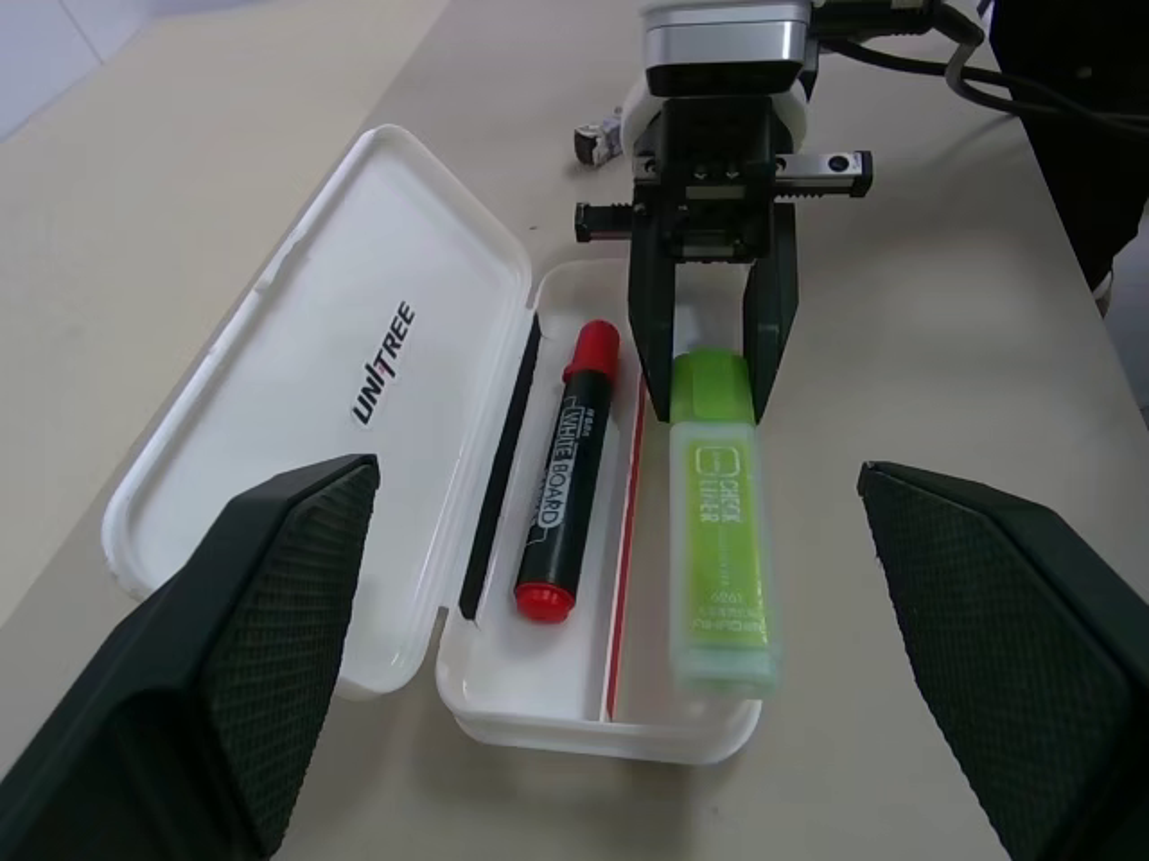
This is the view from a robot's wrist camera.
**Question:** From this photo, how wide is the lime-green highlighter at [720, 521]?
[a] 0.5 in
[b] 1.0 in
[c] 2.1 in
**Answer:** b

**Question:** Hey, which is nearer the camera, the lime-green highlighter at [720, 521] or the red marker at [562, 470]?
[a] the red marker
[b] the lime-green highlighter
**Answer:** b

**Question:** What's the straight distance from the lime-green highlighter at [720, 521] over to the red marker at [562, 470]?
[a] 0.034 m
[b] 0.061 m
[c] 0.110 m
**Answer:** b

